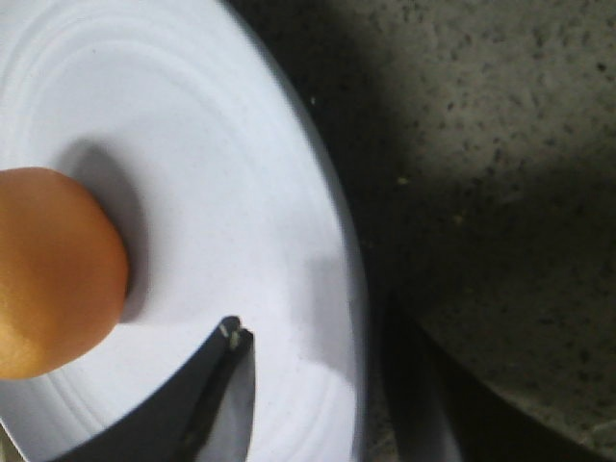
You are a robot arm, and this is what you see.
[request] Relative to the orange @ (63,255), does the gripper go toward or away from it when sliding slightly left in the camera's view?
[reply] toward
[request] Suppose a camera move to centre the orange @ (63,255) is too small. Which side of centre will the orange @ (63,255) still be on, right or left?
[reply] left
